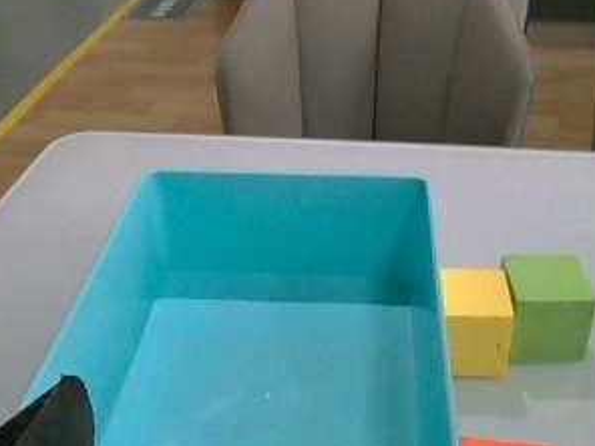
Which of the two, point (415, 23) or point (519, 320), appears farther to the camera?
point (415, 23)

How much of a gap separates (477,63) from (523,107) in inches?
3.20

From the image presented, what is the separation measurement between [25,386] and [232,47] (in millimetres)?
564

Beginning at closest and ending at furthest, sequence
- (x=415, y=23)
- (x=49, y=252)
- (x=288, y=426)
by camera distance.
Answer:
(x=288, y=426), (x=49, y=252), (x=415, y=23)

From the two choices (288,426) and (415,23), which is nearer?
(288,426)

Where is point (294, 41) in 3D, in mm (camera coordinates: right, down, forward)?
(-3, -234, 1041)

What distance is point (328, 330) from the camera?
65.4 centimetres

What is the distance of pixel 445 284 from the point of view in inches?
23.68

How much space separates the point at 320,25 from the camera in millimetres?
1031

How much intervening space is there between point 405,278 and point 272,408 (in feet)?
0.598

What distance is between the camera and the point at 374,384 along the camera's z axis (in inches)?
23.52

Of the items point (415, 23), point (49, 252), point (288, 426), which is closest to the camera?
point (288, 426)

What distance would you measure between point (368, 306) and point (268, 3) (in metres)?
0.493

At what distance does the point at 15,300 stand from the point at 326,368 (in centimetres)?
28.9

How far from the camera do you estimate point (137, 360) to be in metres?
0.628

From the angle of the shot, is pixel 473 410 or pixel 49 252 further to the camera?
pixel 49 252

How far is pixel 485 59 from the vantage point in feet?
3.281

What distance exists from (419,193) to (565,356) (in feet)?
0.569

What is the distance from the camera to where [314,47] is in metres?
1.042

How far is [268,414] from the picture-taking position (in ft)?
1.883

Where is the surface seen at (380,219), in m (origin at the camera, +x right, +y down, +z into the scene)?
(0.072, -0.002, 0.681)

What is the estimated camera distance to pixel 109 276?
578 millimetres

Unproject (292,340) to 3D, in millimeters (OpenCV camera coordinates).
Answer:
(-3, 95, 645)
